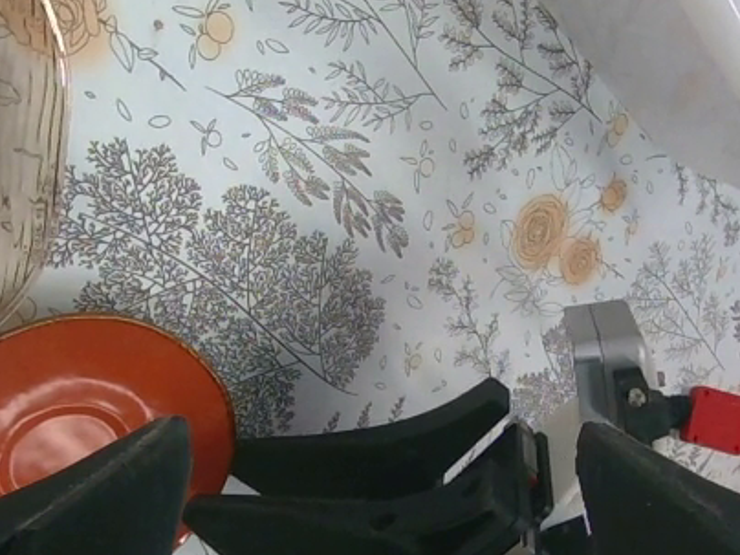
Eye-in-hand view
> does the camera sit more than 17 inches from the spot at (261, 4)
no
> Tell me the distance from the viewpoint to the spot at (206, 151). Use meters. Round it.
0.26 meters
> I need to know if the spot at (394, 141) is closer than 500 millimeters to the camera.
yes
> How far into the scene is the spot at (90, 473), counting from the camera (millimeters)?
107 millimeters
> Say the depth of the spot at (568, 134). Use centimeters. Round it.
36 centimeters
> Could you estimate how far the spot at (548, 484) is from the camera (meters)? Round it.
0.24 meters
